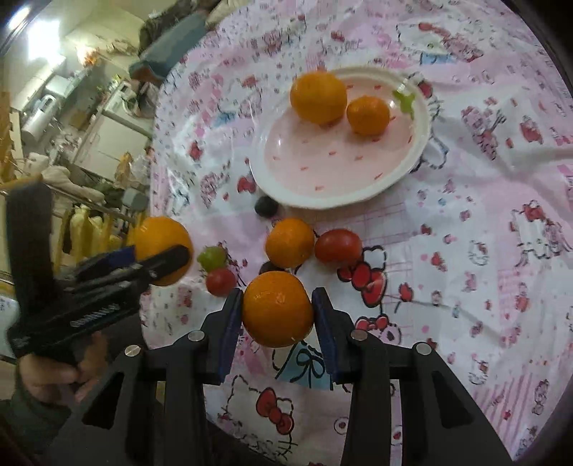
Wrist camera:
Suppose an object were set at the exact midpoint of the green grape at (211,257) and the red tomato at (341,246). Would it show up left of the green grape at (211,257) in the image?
No
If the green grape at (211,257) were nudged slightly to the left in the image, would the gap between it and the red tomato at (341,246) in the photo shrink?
No
